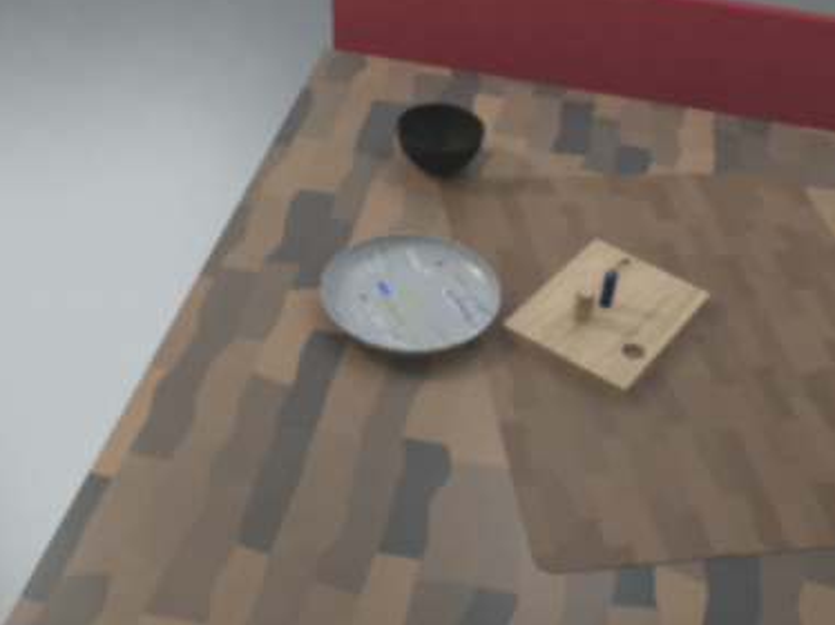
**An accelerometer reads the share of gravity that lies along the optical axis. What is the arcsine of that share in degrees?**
42

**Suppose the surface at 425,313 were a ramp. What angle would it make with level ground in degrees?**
0

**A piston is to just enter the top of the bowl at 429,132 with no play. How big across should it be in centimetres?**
9

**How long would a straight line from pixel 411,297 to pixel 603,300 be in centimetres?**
18

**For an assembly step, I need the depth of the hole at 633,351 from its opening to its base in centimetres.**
1

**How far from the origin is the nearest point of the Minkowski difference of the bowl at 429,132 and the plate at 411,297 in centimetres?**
11

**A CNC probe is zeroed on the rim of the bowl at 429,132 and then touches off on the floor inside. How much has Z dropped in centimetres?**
5

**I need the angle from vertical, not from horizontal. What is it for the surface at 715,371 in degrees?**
90

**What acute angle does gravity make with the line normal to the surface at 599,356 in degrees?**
0

